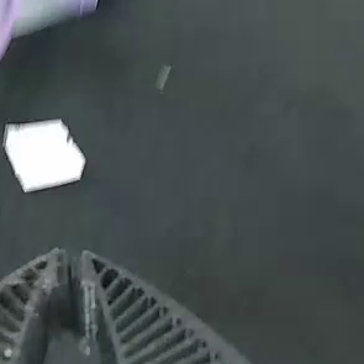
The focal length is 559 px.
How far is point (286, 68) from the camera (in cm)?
25.0
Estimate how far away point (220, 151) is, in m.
0.228
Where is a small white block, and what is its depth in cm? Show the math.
Location: (43, 155)
Edges: (9, 160), (76, 145)
Size in pixels = √((76 − 9)² + (160 − 145)²) = 69 px
True size ≈ 2.7 cm
Distance from the camera = focal length × true size ÷ size in pixels = 559 × 2.7 ÷ 69 = 21.9 cm
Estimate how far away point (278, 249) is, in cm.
21.5
